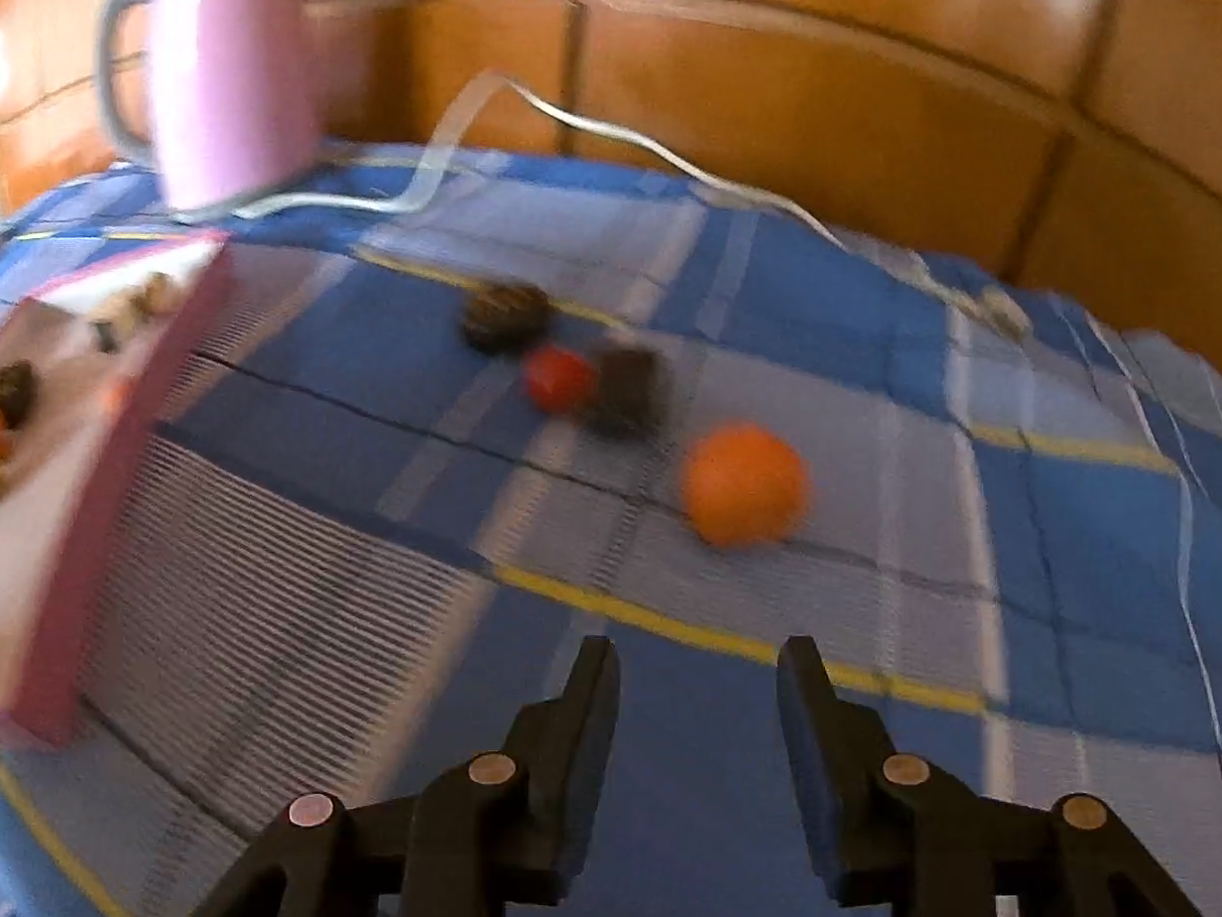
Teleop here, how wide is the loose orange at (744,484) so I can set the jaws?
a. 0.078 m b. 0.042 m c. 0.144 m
b.
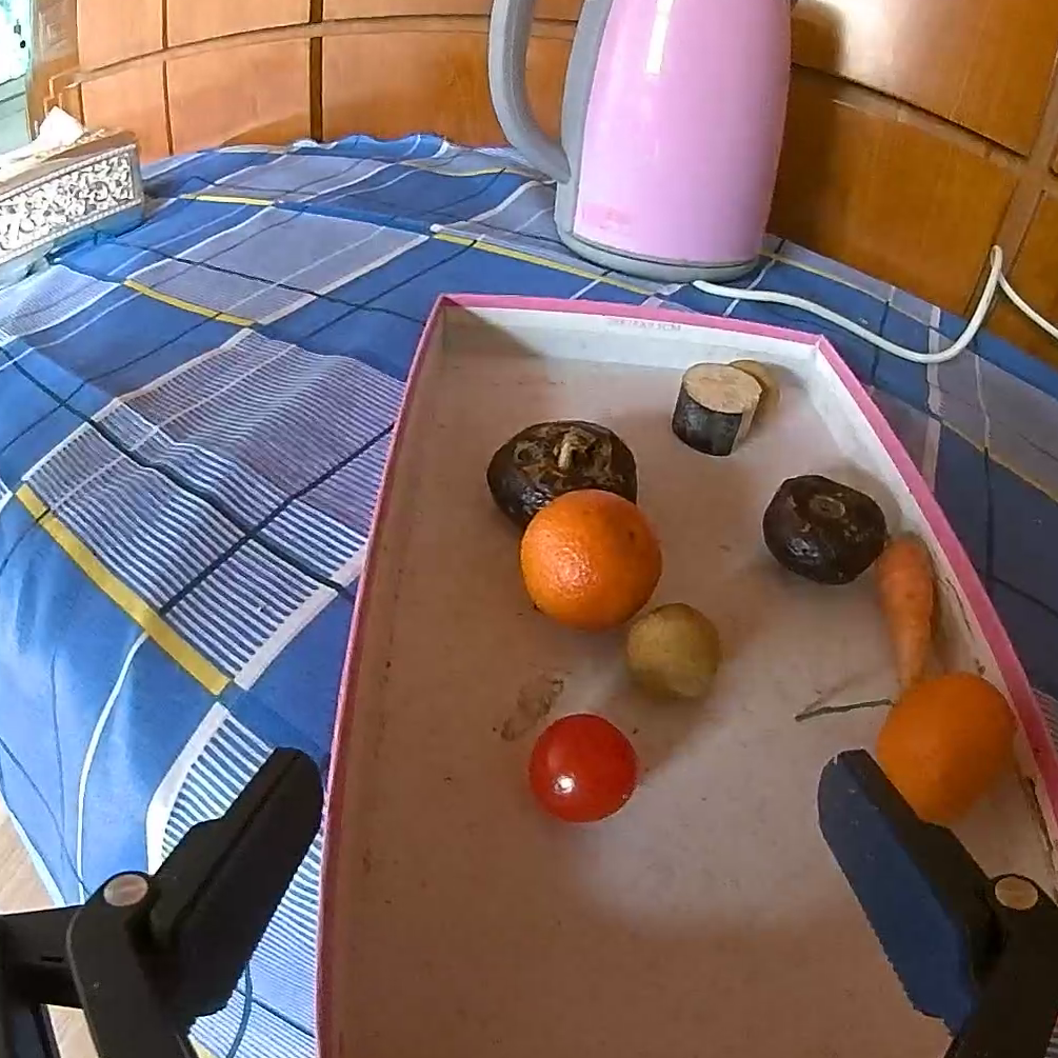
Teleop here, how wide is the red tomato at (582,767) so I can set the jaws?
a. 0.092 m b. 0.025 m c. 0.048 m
b.
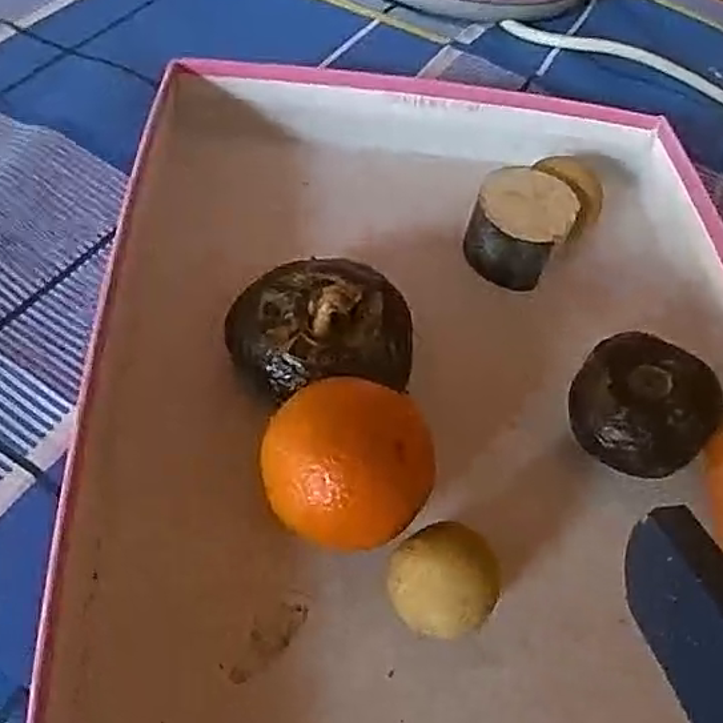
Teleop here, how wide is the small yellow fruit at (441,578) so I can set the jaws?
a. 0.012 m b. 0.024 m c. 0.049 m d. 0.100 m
b.
